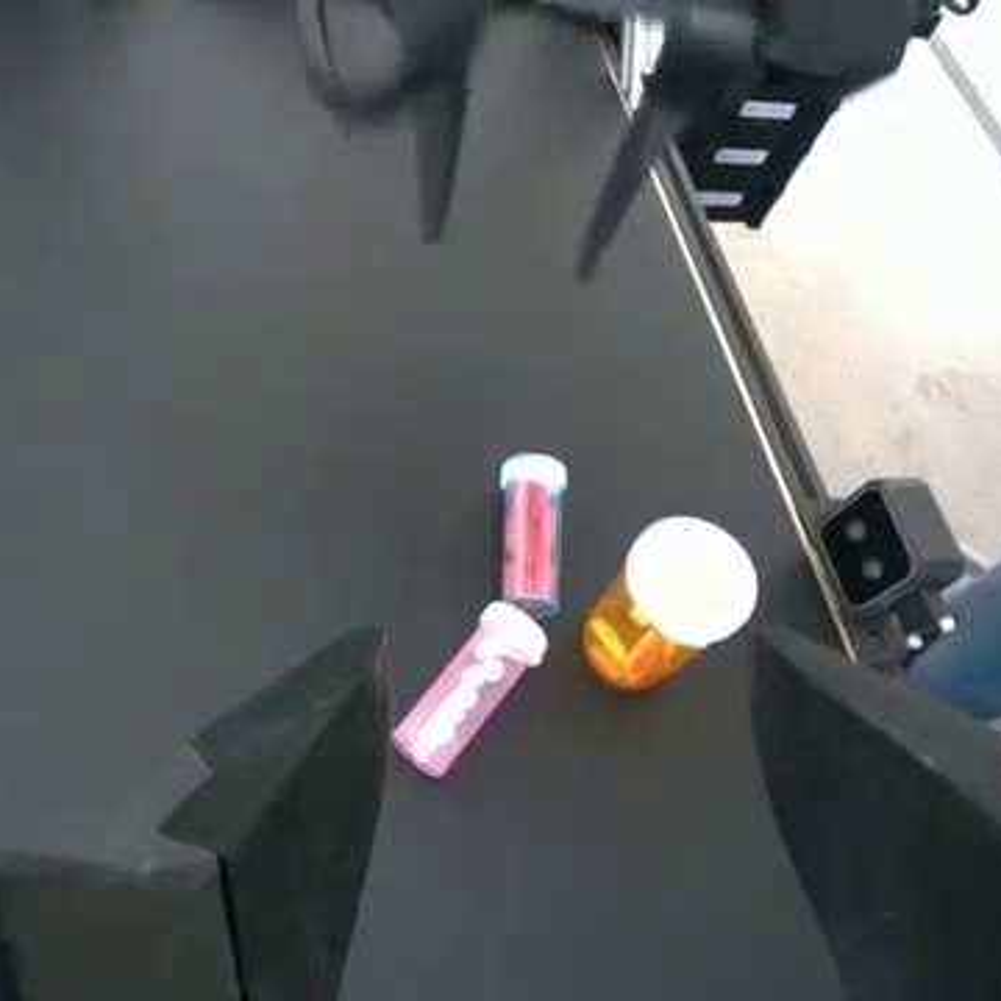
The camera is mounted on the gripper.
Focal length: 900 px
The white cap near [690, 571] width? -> Probably around 0.045m.
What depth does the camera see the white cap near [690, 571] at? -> The depth is 0.306m.
